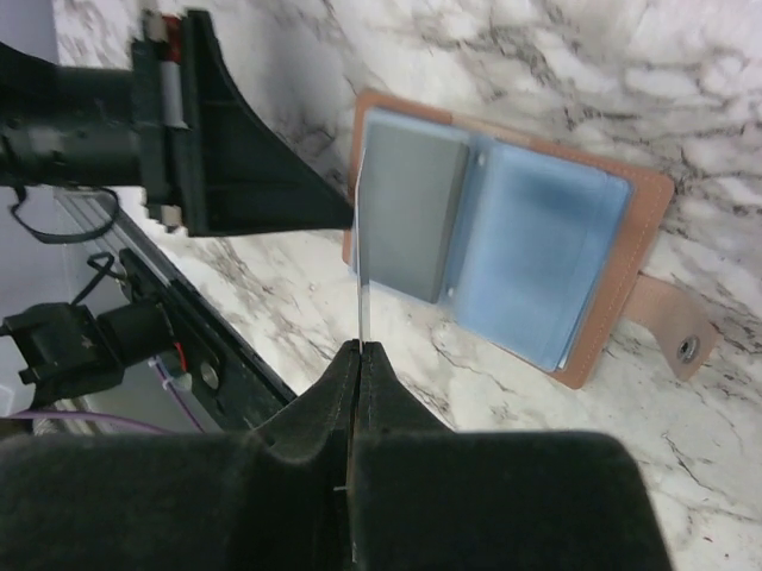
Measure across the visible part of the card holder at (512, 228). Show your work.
Physical span ≈ 16.2 cm
Edges: (361, 205), (693, 303)
Span in pixels = sqrt((693 - 361)^2 + (303 - 205)^2) = 346 px
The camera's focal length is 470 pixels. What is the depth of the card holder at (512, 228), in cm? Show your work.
Depth = focal length * physical span / span in pixels = 470 * 16.2 / 346 = 22.0 cm
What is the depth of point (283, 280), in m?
0.358
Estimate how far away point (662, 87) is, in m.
0.167
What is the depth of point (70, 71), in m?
0.212
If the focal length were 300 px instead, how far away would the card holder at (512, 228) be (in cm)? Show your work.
Depth = focal length * physical span / span in pixels = 300 * 16.2 / 346 = 14.0 cm
